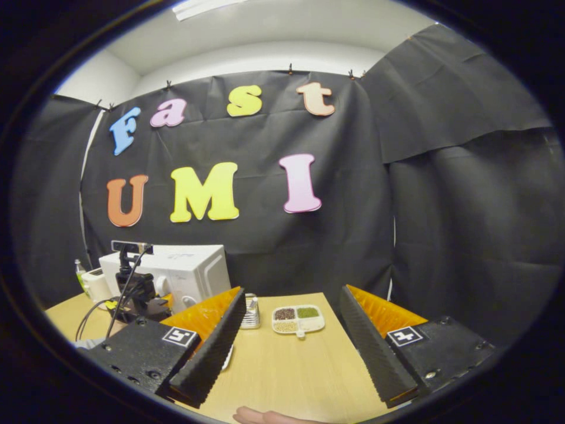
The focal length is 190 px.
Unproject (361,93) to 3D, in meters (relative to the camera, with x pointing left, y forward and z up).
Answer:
(-0.487, 0.890, 0.849)

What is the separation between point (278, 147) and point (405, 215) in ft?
2.373

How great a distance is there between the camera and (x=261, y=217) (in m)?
0.864

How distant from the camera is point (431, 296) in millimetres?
536

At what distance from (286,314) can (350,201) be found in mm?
642

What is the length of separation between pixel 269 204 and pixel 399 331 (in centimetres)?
82.2

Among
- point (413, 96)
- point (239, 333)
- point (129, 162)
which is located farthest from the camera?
point (129, 162)

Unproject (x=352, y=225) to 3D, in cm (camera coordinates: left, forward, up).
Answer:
(-34.2, 87.7, -7.6)

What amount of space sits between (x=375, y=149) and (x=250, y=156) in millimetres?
655

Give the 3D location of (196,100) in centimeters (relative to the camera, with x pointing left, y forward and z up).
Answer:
(51.0, 84.6, 74.8)

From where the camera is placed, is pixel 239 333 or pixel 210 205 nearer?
pixel 239 333

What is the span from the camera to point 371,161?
0.872 m

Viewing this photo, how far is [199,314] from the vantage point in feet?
0.314

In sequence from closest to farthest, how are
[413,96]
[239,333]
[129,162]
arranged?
[239,333], [413,96], [129,162]

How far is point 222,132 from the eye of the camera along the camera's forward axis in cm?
87.7

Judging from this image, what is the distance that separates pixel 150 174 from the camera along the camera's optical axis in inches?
32.45

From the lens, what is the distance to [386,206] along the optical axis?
2.834 ft

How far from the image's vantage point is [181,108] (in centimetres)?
84.0

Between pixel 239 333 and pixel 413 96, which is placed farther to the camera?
pixel 413 96

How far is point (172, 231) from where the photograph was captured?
2.745 feet

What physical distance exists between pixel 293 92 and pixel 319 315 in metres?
1.225

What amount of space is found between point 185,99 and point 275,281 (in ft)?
4.180
